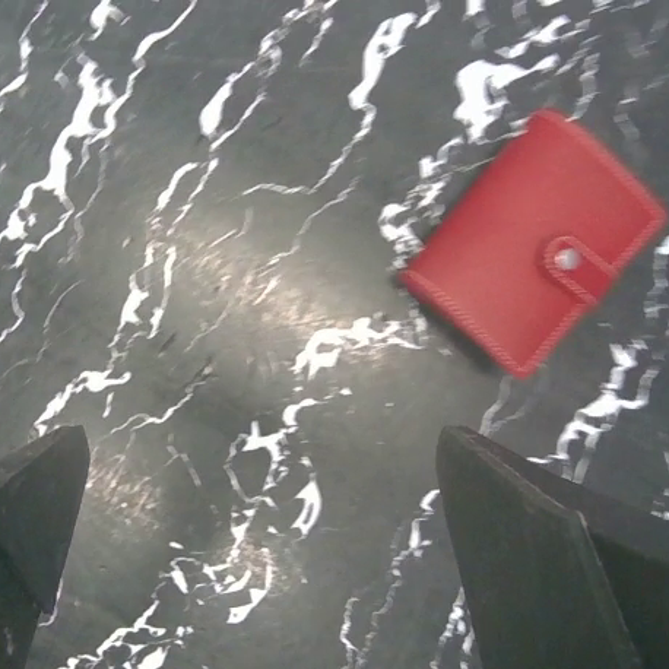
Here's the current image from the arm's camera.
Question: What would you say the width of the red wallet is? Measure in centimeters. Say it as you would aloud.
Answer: Eleven centimetres.

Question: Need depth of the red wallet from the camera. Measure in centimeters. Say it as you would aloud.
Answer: Twenty-nine centimetres.

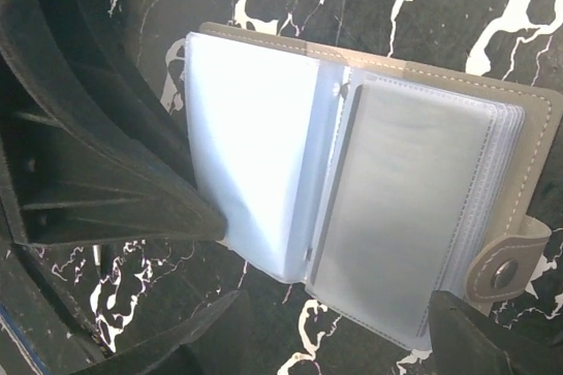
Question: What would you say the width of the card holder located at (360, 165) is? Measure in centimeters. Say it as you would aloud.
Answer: Ten centimetres.

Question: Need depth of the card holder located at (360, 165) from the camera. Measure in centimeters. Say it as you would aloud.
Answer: Seventeen centimetres.

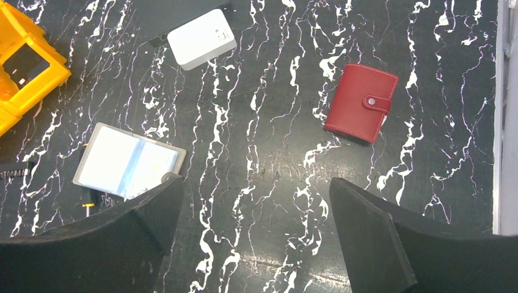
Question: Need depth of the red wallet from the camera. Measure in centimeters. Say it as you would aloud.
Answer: Thirty-seven centimetres.

